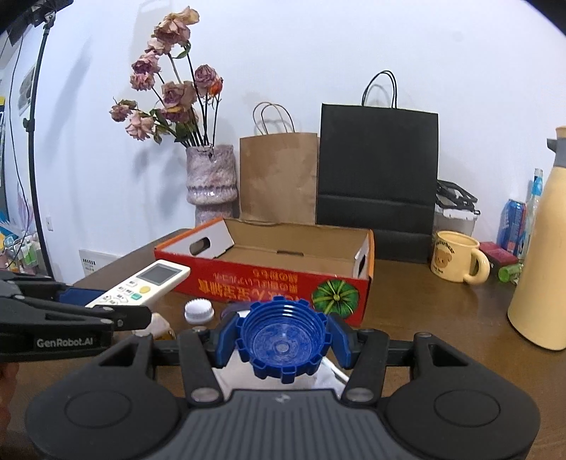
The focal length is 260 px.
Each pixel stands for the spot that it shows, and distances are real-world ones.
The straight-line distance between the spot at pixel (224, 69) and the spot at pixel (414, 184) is 58.8 centimeters.
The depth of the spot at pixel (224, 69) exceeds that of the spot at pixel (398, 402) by 54.4 centimeters.
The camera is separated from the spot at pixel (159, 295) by 20.0 centimeters.
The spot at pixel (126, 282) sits 20.1 centimeters from the camera.
